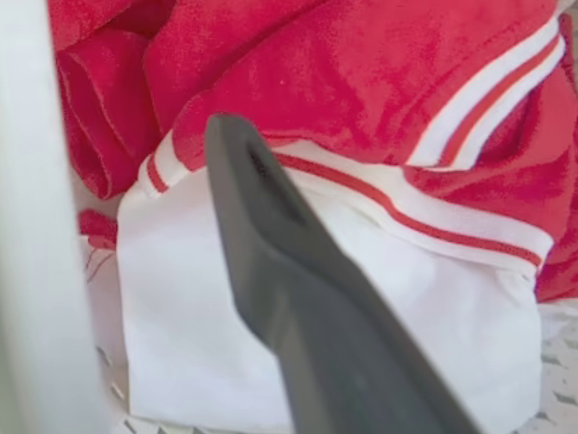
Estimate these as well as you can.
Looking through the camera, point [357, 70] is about 180 mm away.
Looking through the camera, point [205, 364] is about 202 mm away.
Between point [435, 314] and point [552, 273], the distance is 52 mm.
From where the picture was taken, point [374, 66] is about 181 mm away.
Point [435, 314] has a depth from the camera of 223 mm.
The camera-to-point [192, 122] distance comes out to 183 mm.
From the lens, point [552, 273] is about 255 mm away.
